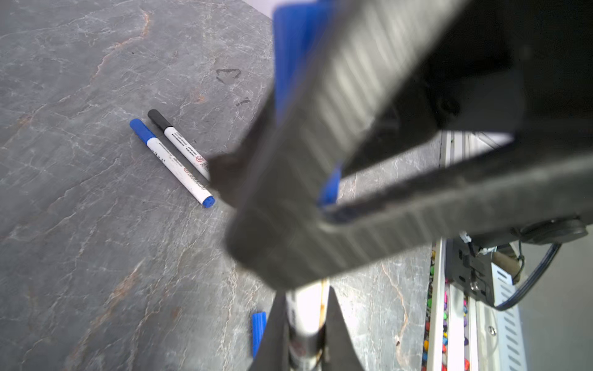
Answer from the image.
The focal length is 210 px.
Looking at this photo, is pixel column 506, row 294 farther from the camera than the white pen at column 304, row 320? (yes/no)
yes
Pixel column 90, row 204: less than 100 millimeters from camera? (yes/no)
no
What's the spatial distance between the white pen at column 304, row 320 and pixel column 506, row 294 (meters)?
I get 0.405 meters.
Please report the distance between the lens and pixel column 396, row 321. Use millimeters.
I'd estimate 240 millimeters.
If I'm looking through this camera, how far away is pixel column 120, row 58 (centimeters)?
Its depth is about 30.3 centimeters.
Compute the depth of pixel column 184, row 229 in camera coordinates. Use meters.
0.221 meters or so.
